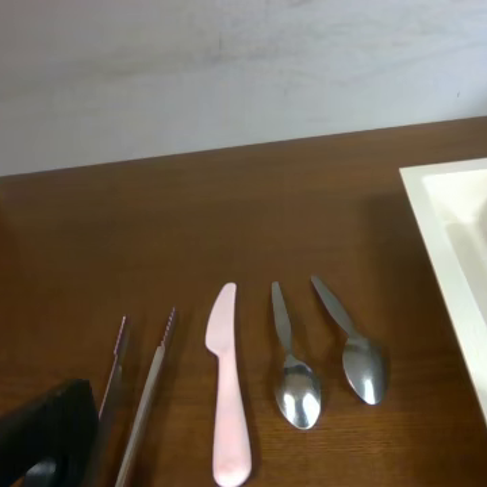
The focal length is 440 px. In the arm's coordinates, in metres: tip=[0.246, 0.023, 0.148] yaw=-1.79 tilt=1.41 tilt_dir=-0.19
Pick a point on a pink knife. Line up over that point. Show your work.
Pink knife: pixel (232, 451)
Spot straight below the gripper: below the image
Gap right in the image ≈ -0.065 m
Gap up in the image ≈ 0.076 m
Image right, in the arm's axes = (cos(yaw), sin(yaw)) = (cos(-1.79), sin(-1.79)) = (-0.217, -0.976)
Image up, in the arm's axes = (-sin(yaw), cos(yaw)) = (0.976, -0.217)
Move = gap right × image right + gap up × image up = -0.065 × (-0.217, -0.976) + 0.076 × (0.976, -0.217) = (0.088, 0.047) m
Goal = tip + move = (0.246, 0.023) + (0.088, 0.047) = (0.334, 0.070) m
Distance to move = √(0.088² + 0.047²) = 0.100 m
Lined up before moving (within 0.02 m)? 0.100 ≥ 0.02, so no
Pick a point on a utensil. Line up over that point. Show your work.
Utensil: pixel (361, 356)
Spot straight below the gripper: below the image
Gap right in the image ≈ 0.015 m
Gap up in the image ≈ 0.129 m
Image right, in the arm's axes = (cos(yaw), sin(yaw)) = (cos(-1.79), sin(-1.79)) = (-0.217, -0.976)
Image up, in the arm's axes = (-sin(yaw), cos(yaw)) = (0.976, -0.217)
Move = gap right × image right + gap up × image up = 0.015 × (-0.217, -0.976) + 0.129 × (0.976, -0.217) = (0.123, -0.043) m
Goal = tip + move = (0.246, 0.023) + (0.123, -0.043) = (0.369, -0.020) m
Distance to move = √(0.123² + (-0.043)²) = 0.130 m
Lined up before moving (within 0.02 m)? 0.130 ≥ 0.02, so no
